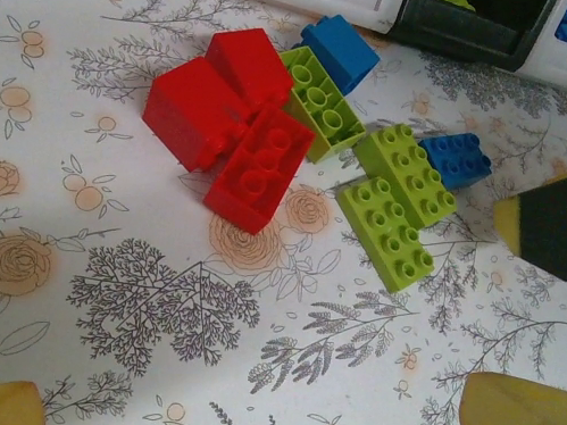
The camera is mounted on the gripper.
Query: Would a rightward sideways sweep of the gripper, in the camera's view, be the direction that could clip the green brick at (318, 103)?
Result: Yes
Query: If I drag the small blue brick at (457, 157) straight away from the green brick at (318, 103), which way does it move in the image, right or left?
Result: Right
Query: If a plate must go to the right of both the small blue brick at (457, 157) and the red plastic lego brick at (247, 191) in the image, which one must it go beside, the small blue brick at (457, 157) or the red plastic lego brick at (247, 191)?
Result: The small blue brick
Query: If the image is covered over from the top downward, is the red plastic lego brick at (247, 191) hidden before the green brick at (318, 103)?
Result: No
